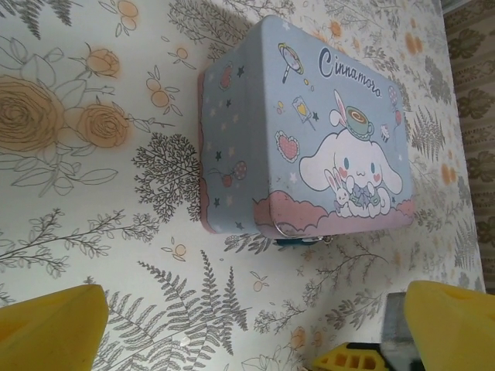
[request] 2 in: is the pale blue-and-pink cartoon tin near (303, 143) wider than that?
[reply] Yes
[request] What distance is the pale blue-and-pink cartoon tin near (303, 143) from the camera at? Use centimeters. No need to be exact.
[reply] Depth: 18 cm.
